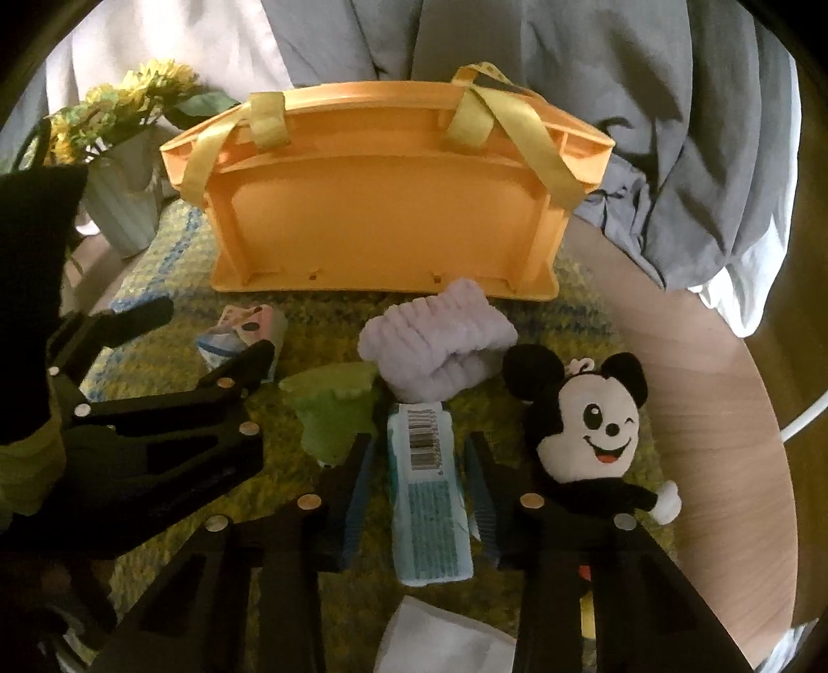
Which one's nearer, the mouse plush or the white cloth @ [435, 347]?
mouse plush
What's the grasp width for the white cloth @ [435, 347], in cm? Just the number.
7.4
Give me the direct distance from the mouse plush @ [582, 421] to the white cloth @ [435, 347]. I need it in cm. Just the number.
7.9
